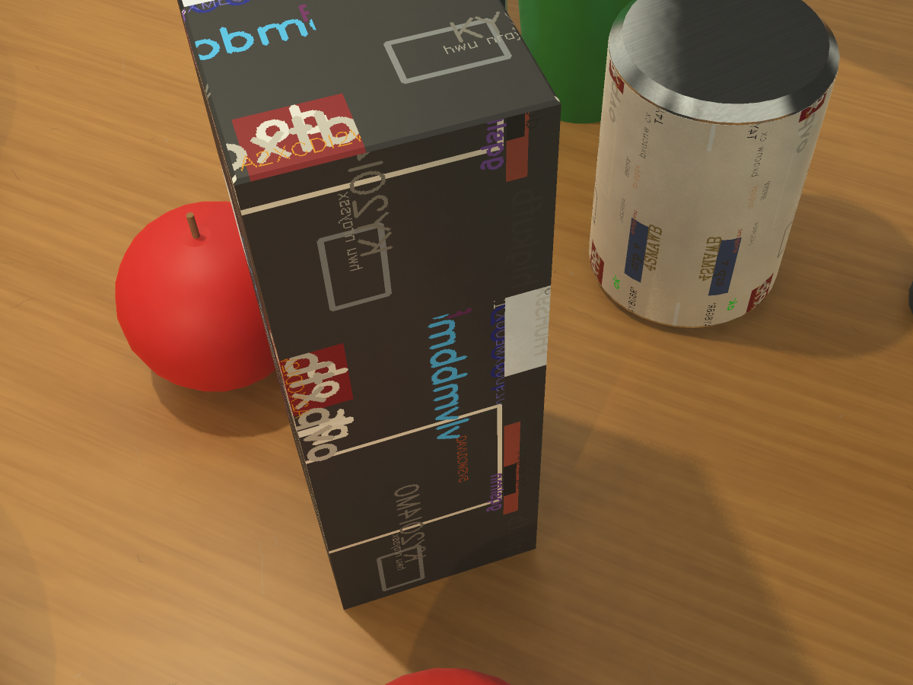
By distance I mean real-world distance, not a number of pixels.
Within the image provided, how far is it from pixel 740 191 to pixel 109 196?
0.267 m

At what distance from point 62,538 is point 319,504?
4.87 inches

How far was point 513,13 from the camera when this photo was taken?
55.4 centimetres

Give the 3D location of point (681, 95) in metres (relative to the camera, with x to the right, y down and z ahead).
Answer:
(0.069, -0.076, 0.350)

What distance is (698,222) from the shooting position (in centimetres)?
38.3

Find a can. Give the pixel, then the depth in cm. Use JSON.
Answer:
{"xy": [705, 152], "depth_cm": 35.9}

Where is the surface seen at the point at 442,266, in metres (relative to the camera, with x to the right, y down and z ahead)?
(-0.003, -0.017, 0.252)

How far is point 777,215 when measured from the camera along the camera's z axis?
15.37 inches

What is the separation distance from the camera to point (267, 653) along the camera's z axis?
0.360 meters

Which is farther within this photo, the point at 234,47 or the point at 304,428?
the point at 304,428

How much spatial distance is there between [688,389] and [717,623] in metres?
0.091

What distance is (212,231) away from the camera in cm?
38.5

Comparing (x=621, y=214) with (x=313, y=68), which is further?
(x=621, y=214)

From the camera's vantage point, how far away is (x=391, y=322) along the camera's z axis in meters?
0.262

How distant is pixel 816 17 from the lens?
371 mm

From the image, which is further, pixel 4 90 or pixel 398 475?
pixel 4 90

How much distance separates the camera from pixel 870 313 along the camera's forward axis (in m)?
0.435

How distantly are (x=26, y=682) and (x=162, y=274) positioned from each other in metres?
0.136
